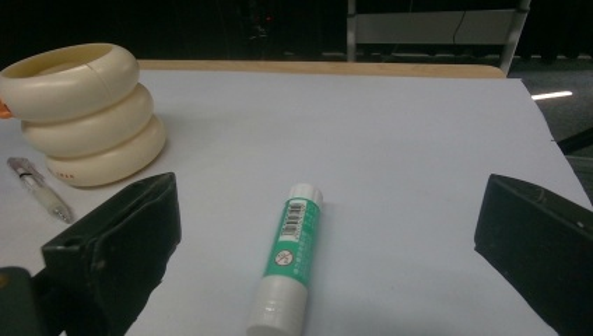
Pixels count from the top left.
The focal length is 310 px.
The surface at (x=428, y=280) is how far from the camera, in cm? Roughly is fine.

17 centimeters

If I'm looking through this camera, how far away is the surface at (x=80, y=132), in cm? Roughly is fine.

23 centimeters

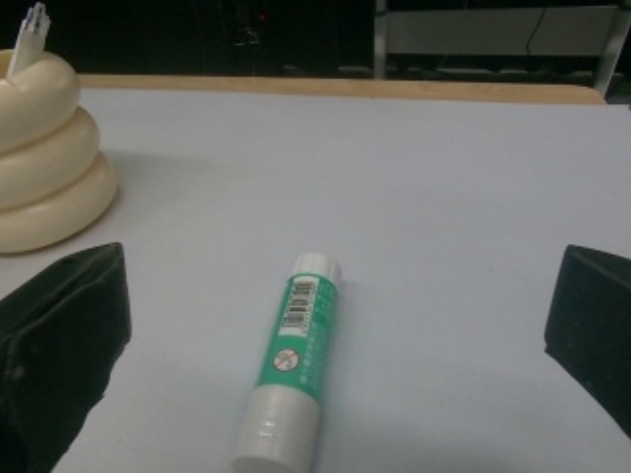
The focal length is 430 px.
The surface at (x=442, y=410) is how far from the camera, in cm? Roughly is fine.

17 centimeters

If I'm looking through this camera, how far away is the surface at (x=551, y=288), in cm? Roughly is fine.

21 centimeters

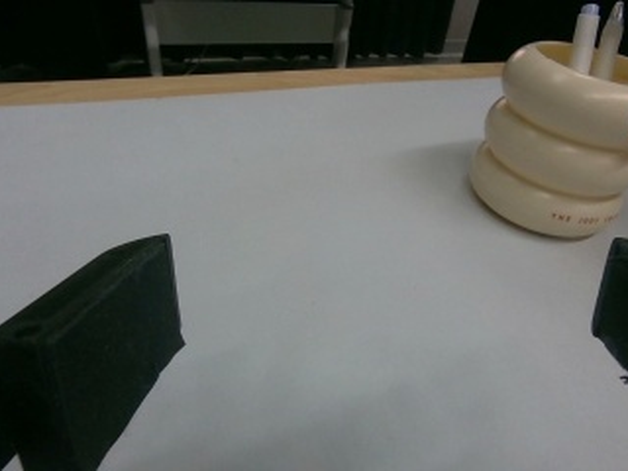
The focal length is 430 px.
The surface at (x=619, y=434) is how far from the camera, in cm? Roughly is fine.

17 centimeters

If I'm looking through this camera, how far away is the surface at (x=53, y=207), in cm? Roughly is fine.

25 centimeters

